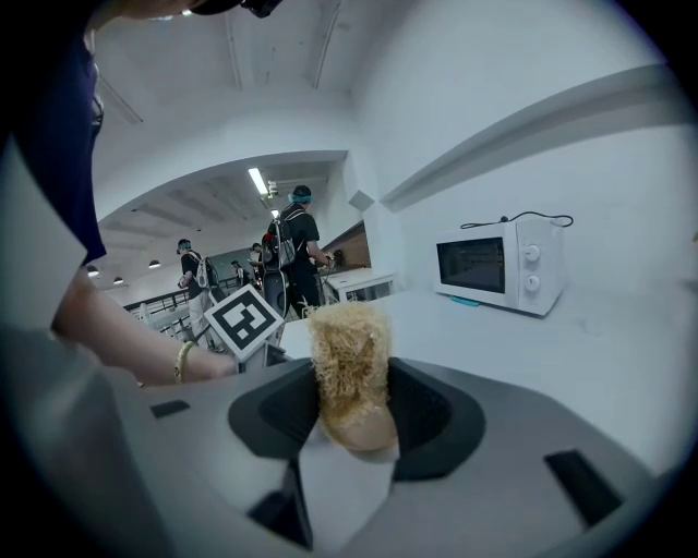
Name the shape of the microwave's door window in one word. Rectangular
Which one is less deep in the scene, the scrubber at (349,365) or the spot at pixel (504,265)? scrubber at (349,365)
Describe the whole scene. A gripper holds a tan, fibrous object over a white table, with a white microwave standing to the right. A person's arm with a bracelet is on the left, near a black-and-white square marker. Behind them, several people wearing backpacks stand in a large white room with ceiling lights.
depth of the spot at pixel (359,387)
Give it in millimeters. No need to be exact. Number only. 91
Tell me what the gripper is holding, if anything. A tan, fibrous scrubber
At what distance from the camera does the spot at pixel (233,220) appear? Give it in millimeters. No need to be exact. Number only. 4489
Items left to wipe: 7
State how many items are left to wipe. There are 7 items left to wipe.
